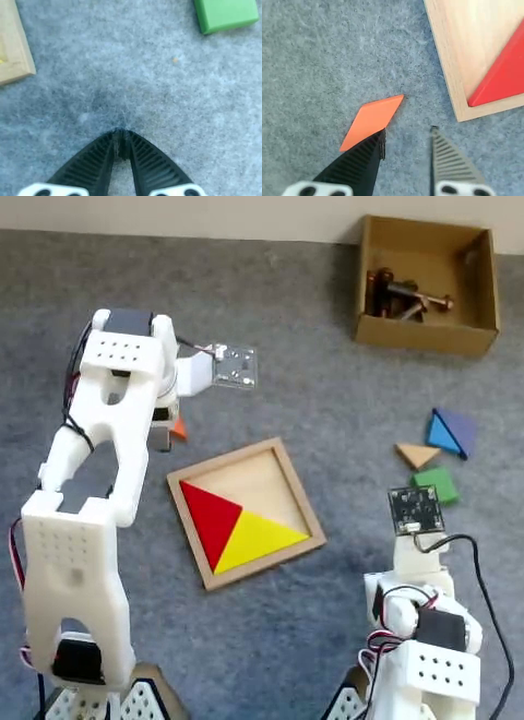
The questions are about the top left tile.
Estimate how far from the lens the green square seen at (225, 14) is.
12.3 cm
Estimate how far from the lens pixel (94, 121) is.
12.3 cm
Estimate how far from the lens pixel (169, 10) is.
12.6 cm
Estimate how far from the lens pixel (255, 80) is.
13.3 cm
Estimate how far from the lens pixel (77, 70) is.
12.0 cm
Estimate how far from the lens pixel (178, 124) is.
12.8 cm
